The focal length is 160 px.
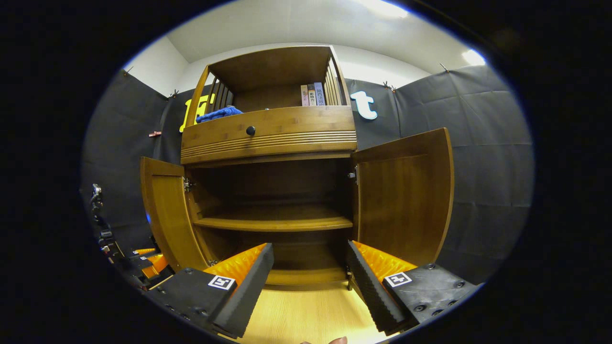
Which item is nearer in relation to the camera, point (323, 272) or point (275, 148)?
point (275, 148)

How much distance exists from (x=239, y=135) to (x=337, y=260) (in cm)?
69.3

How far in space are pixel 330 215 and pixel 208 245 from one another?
508 mm

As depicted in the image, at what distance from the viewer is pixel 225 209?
25.63 inches

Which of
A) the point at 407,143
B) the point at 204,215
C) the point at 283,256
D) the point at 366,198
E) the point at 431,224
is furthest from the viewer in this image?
the point at 283,256

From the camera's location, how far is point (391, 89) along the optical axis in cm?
97.9

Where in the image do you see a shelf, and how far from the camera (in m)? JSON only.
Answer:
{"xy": [275, 222], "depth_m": 0.462}

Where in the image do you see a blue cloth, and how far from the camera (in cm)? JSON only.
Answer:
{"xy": [217, 113], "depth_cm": 42.0}

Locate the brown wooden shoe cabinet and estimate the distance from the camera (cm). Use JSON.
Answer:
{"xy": [270, 134], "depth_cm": 38.5}

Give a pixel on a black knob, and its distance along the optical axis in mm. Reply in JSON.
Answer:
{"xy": [250, 130], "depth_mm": 366}

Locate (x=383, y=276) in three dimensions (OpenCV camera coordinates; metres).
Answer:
(0.051, 0.076, 0.071)

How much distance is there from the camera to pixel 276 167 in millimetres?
782

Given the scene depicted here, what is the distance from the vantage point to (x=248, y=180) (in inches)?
30.51

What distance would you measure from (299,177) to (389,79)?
1306mm

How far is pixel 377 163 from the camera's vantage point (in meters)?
0.284

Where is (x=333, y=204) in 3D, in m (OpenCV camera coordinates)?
(0.120, 0.149, 0.683)

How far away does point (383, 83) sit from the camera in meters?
0.975

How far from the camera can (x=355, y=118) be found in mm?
940

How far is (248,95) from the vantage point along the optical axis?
0.737m

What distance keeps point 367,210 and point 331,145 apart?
0.206 metres

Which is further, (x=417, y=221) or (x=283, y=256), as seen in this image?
(x=283, y=256)
